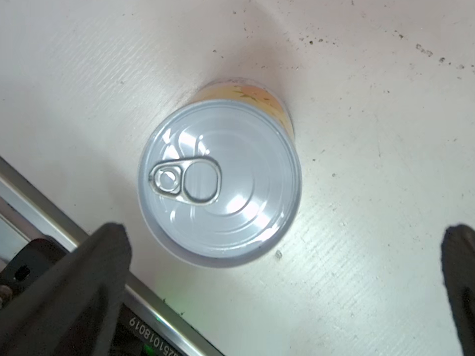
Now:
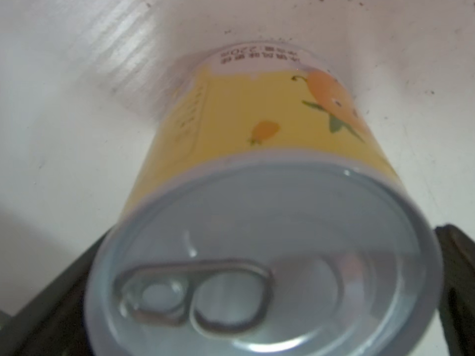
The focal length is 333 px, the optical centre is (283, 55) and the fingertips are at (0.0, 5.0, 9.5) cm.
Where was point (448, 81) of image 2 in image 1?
[396, 83]
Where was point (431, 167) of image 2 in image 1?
[401, 144]
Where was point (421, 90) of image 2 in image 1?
[381, 90]
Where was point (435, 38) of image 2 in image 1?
[381, 58]
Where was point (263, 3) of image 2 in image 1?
[280, 49]
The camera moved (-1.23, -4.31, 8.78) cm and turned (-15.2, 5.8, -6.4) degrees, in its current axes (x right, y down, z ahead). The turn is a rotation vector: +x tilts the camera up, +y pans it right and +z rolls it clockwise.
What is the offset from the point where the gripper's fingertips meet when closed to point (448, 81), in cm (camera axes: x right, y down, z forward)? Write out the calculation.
In image 1: (396, 83)
Lens distortion: small
Corrected for the turn = (396, 83) rotated by (15.2, -5.8, 6.4) degrees = (361, 5)
Shift in x = 361 − 448 = -87 px
Pixels from centre = 361 − 283 = 78 px
Depth = (focal length × move right − pixels from centre × move ahead) ÷ shift = (333 × (-1.23) − 78 × 8.78) ÷ (-87) = (-409.59 − 684.84) ÷ (-87) = -1094.43 ÷ (-87) = 12.6 cm
Right of the camera = (x − centre x) × depth ÷ focal length = (448 − 283) × 12.6 ÷ 333 = 6.2 cm
Down from the camera = (y − centre y) × depth ÷ focal length = (81 − 55) × 12.6 ÷ 333 = 1.0 cm
Offset = (right, down, depth) − fingertips = (6.2, 1.0, 12.6) − (0.0, 5.0, 9.5) = (6.2, -4.0, 3.1) cm
If I closed now, would that point be between the fingertips? no
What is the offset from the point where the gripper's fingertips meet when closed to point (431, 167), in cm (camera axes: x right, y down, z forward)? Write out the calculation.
In image 1: (401, 144)
Lens distortion: small
Corrected for the turn = (401, 144) rotated by (15.2, -5.8, 6.4) degrees = (355, 62)
Shift in y = 62 − 167 = -105 px
Pixels from centre = 62 − 55 = 7 px
Depth = (focal length × move down − pixels from centre × move ahead) ÷ shift = (333 × (-4.31) − 7 × 8.78) ÷ (-105) = (-1435.23 − 61.46) ÷ (-105) = -1496.69 ÷ (-105) = 14.3 cm
Right of the camera ≈ 6.4 cm
Down from the camera ≈ 4.5 cm
Offset = (right, down, depth) − fingertips = (6.4, 4.5, 14.3) − (0.0, 5.0, 9.5) = (6.4, -0.5, 4.8) cm
If I closed now, would that point be between the fingertips? no
